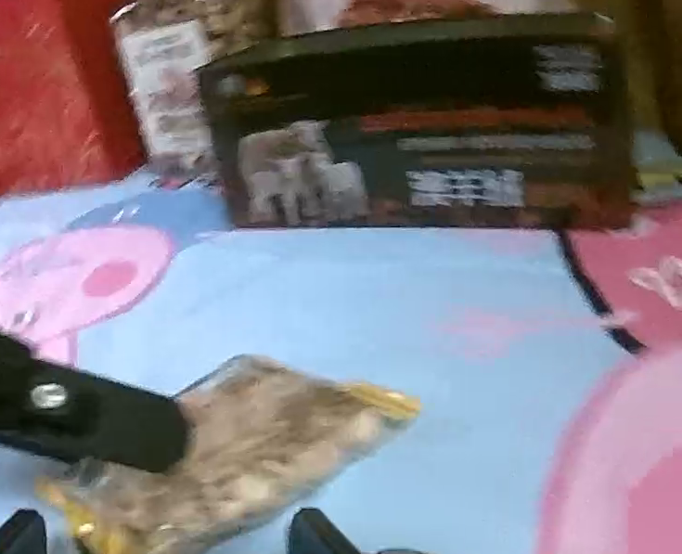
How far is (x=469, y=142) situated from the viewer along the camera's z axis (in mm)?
293

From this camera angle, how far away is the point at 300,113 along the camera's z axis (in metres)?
0.313

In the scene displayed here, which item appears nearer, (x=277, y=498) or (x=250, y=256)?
(x=277, y=498)

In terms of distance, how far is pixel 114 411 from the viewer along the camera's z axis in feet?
0.411

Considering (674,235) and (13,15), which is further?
(13,15)

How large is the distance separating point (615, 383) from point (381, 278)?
0.110m

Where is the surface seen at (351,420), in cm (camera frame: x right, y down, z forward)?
(0.3, 3.8, 18.3)

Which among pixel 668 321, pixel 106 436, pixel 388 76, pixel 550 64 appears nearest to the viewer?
pixel 106 436

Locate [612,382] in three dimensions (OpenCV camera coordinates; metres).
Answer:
(0.084, 0.029, 0.198)

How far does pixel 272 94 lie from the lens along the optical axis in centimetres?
31.3

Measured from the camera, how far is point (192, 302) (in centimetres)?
28.5

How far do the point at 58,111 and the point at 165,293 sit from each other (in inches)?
9.81

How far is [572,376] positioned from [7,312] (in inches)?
10.03

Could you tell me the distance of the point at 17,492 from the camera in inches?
7.41

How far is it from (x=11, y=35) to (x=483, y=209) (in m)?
0.355

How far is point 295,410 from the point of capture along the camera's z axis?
7.26 inches

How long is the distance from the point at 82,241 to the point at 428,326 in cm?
22.6

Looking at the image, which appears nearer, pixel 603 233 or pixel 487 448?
pixel 487 448

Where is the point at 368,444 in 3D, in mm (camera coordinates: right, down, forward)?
(8, 45, 184)

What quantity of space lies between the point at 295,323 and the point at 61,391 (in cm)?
14.3

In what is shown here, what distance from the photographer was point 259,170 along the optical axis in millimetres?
332

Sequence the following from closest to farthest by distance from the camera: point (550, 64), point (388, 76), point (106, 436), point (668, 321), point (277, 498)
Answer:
point (106, 436), point (277, 498), point (668, 321), point (550, 64), point (388, 76)

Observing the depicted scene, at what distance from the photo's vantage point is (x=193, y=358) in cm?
24.6
